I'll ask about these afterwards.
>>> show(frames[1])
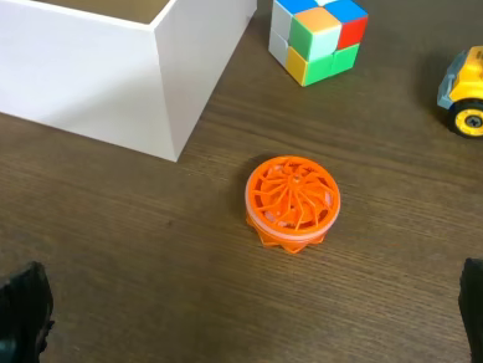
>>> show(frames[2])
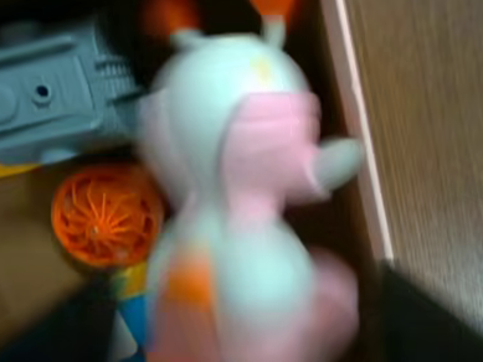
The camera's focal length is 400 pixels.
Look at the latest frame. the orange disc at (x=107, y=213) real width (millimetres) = 53
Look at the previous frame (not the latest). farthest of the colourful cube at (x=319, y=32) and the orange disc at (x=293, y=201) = colourful cube
